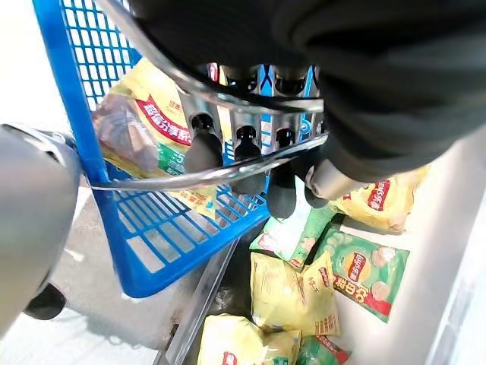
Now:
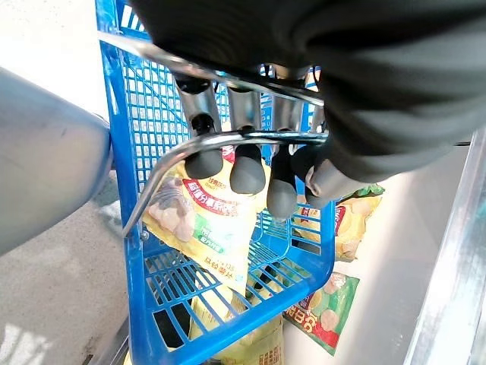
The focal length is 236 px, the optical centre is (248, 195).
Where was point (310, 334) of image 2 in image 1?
[362, 304]
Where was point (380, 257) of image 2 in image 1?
[432, 228]
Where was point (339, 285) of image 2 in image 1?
[388, 258]
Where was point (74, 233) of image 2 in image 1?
hidden
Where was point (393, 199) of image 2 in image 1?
[446, 162]
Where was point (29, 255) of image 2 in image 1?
hidden
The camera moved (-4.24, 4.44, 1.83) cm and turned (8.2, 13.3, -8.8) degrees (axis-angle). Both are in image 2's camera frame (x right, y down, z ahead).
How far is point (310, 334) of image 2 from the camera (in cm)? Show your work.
In image 1: (362, 304)
Lens distortion: small
Without the rotation = (362, 304) rotated by (-8.2, -13.3, 8.8) degrees = (287, 351)
Disparity in x = 287 - 310 = -23 px
Pixels from centre = 287 - 248 = 39 px
Depth = (focal length * move right - pixels from centre * move ahead) / disparity = (236 * (-4.24) - 39 * 1.83) / (-23) = (-1000.64 - 71.37) / (-23) = -1072.01 / (-23) = 46.6 cm
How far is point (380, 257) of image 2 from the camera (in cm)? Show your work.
In image 1: (432, 228)
Lens distortion: small
Without the rotation = (432, 228) rotated by (-8.2, -13.3, 8.8) degrees = (352, 278)
Disparity in x = 352 - 380 = -28 px
Pixels from centre = 352 - 248 = 104 px
Depth = (focal length * move right - pixels from centre * move ahead) / disparity = (236 * (-4.24) - 104 * 1.83) / (-28) = (-1000.64 - 190.32) / (-28) = -1190.96 / (-28) = 42.5 cm
